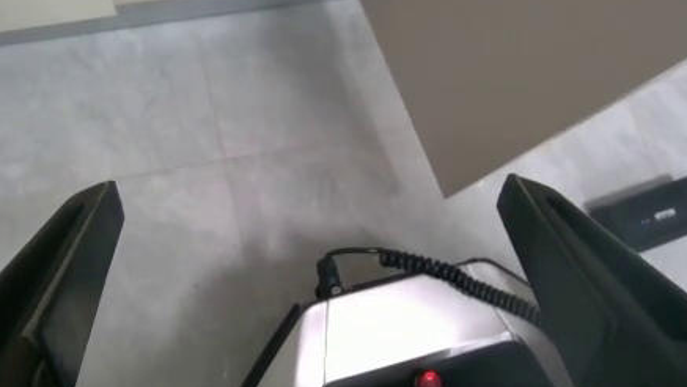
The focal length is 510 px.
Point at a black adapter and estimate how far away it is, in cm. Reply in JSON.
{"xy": [662, 213], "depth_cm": 88.0}
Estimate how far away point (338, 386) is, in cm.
55.5
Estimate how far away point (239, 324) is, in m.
0.794
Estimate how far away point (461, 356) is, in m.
0.573
